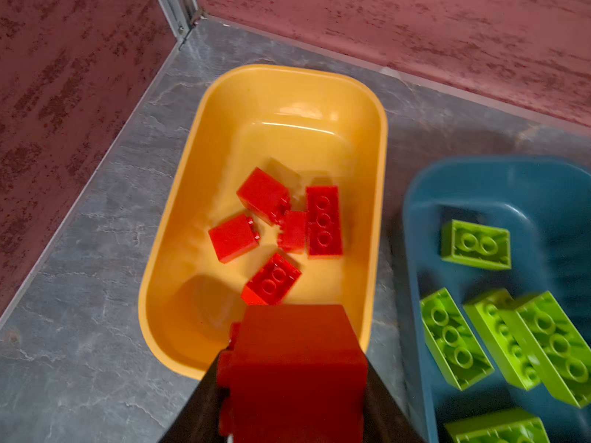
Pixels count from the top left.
Give the depth of point (535, 174) relative to the camera. Give it in inches.
8.3 in.
Determine whether point (377, 117) is positioned at a distance of less than 3 in from the camera.
No.
What's the depth to point (350, 305), in inches?
8.0 in.
Say whether point (550, 232) is located less than 6.4 in from the camera that shot this.
No.
the depth at point (414, 160), in inches?
10.8 in.
Let me know the depth of point (104, 399). Give it in inches.
8.5 in.
Let me know the depth of point (570, 31). Give it in inches.
9.2 in.
If I drew a straight line from point (550, 232) to point (104, 399), how long would it be, in inches?
16.8 in.
